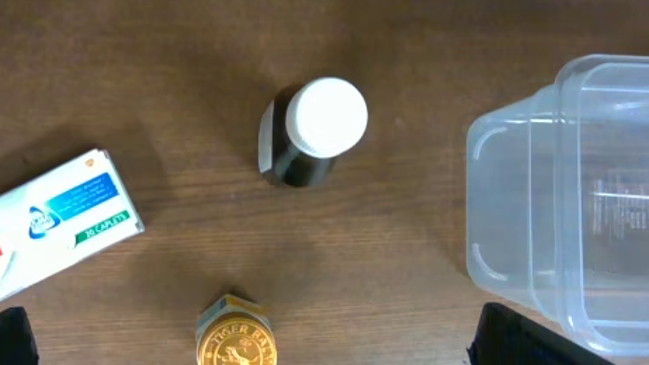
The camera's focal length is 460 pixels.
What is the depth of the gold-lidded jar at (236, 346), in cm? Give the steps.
Actual span ~ 4.0 cm
Opposite edges: (195, 346), (276, 346)
Span in pixels = 276 - 195 = 81 px
Depth = focal length * actual span / span in pixels = 460 * 4.0 / 81 = 22.7 cm
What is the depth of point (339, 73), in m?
0.296
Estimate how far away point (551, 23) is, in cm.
31.5
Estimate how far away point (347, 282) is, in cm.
28.6
